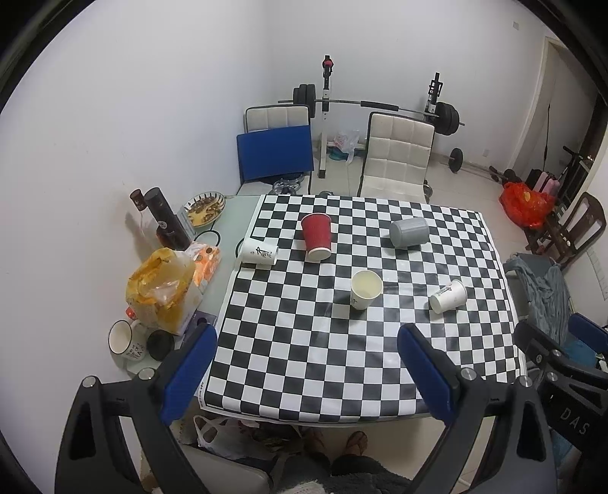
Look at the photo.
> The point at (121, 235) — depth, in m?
0.54 m
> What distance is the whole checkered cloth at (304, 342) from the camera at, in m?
0.58 m
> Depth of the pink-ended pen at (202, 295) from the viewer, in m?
No pink-ended pen in view, so I can't say.
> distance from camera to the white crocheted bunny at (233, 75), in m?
This image doesn't seem to have a white crocheted bunny in it.
